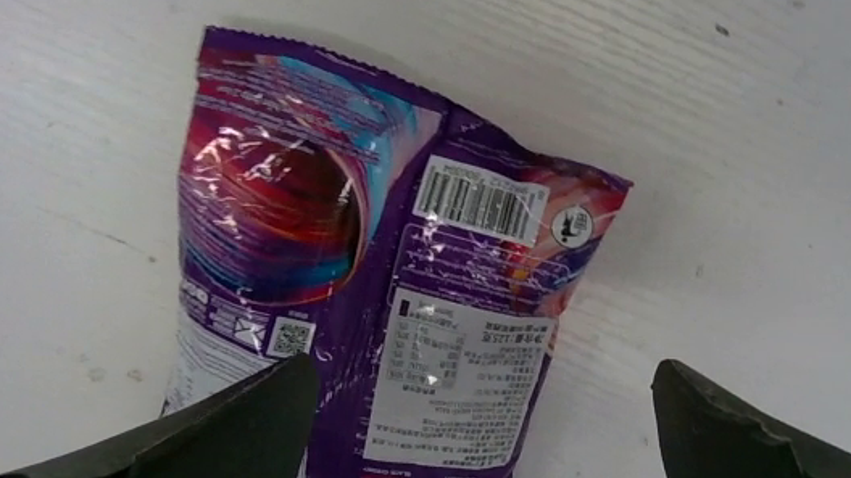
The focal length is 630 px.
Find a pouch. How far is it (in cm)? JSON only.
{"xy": [381, 308], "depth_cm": 18.4}
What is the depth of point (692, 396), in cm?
12.2
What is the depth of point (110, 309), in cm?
22.9
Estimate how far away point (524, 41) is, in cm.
18.9
